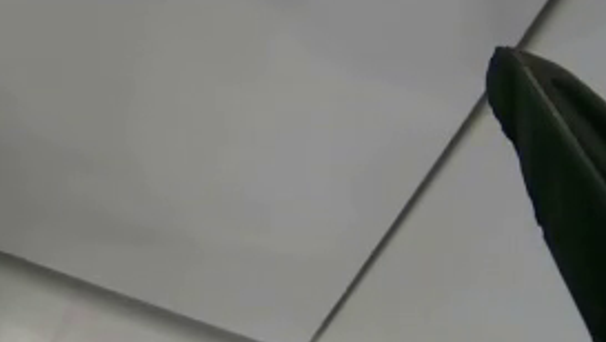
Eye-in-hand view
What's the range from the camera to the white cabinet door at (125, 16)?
Maybe 32.1cm.
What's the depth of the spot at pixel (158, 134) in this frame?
Looks like 40.3cm.
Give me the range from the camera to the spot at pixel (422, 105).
Roughly 33.7cm.
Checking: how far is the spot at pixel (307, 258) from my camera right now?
About 48.8cm.
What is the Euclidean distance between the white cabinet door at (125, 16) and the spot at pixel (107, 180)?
It comes to 16.8cm.
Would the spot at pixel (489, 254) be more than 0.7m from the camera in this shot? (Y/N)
N
